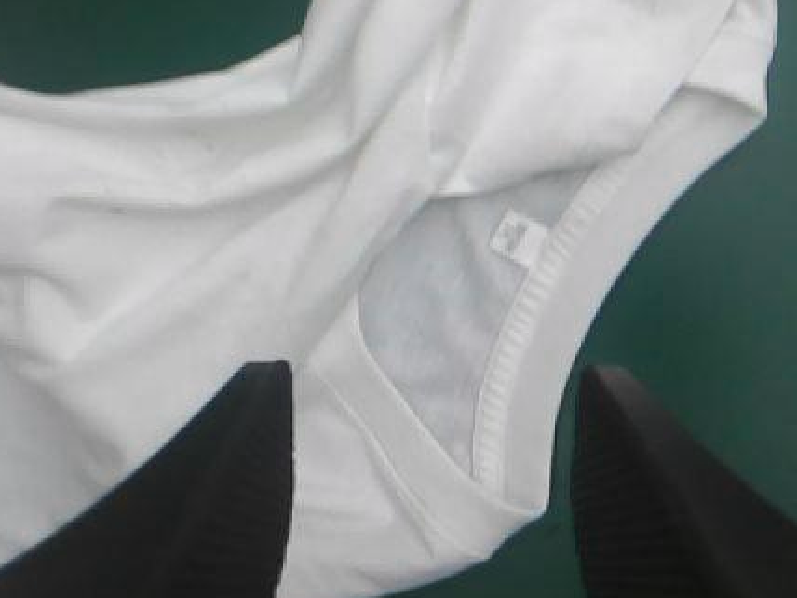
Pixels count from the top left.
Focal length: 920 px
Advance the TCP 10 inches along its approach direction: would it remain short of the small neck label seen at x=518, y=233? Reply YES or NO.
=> NO.
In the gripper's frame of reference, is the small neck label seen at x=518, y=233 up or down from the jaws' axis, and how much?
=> Down by 50 millimetres.
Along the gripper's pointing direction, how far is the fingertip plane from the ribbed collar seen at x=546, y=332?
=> About 164 millimetres.
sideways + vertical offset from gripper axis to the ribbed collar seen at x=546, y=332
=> Right by 39 millimetres, down by 78 millimetres.
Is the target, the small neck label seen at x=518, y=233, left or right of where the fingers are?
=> Right.
